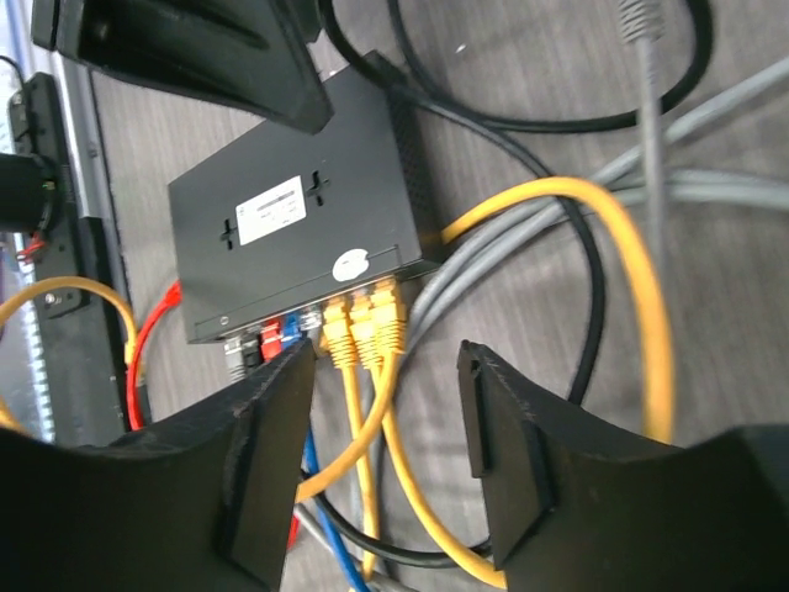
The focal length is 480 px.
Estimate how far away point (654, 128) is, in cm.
15.4
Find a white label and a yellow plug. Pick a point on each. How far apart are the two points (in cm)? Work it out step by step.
White label: at (264, 215), depth ≈ 24.4 cm
Yellow plug: at (338, 333), depth ≈ 22.4 cm
Gap across the image ≈ 7.0 cm
Depth gap = 24.4 − 22.4 = 2.0 cm
Straight-line distance = √(gap across the image² + depth gap²) = √(7.0² + 2.0²) = 7.3 cm
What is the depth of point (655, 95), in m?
0.151
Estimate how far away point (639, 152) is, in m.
0.174
